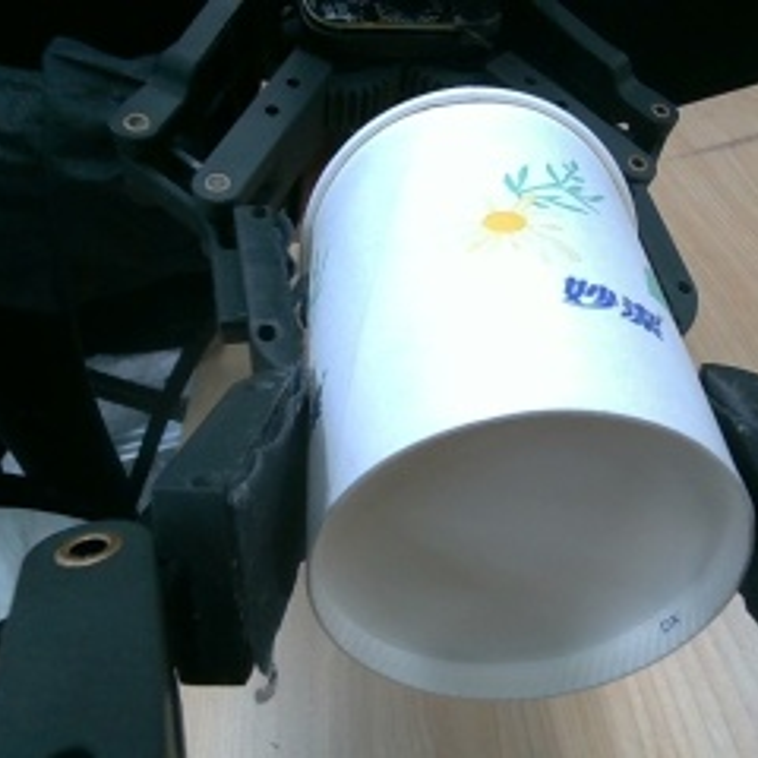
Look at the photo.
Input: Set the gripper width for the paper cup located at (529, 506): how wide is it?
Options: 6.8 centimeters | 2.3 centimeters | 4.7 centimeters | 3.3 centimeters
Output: 4.7 centimeters
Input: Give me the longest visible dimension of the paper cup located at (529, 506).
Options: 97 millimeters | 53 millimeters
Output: 97 millimeters
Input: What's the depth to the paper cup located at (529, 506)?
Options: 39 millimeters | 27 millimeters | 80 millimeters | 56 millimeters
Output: 80 millimeters
